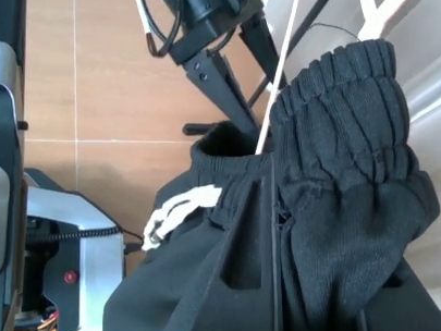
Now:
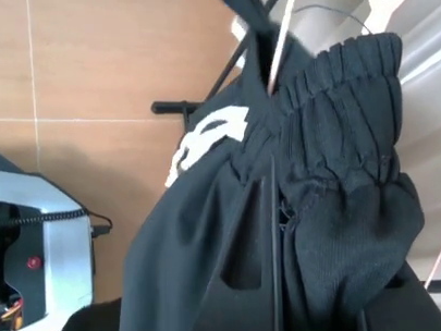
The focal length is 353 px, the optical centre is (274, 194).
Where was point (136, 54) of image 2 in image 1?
[171, 79]
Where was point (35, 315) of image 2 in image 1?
[69, 328]
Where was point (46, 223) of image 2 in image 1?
[83, 240]
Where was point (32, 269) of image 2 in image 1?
[68, 283]
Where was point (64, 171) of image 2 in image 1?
[100, 189]
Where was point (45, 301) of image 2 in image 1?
[78, 314]
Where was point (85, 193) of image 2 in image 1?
[119, 211]
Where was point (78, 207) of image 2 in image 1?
[113, 225]
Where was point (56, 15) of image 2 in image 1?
[99, 44]
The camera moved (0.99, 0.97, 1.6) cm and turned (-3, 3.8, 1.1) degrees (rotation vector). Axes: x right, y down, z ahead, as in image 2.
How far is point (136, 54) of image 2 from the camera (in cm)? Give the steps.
Same point in image 1: (171, 79)
Lens distortion: small
Without the rotation = (171, 79) rotated by (3, -3.8, -1.1) degrees = (140, 58)
Parallax in x = 140 - 136 = 4 px, too small to triangulate
Depth by eye ≈ 130.5 cm
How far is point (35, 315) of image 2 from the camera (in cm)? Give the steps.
Same point in image 1: (69, 328)
Lens distortion: small
Without the rotation = (69, 328) rotated by (3, -3.8, -1.1) degrees = (43, 316)
Parallax in x = 43 - 35 = 8 px, too small to triangulate
Depth by eye ≈ 80.2 cm
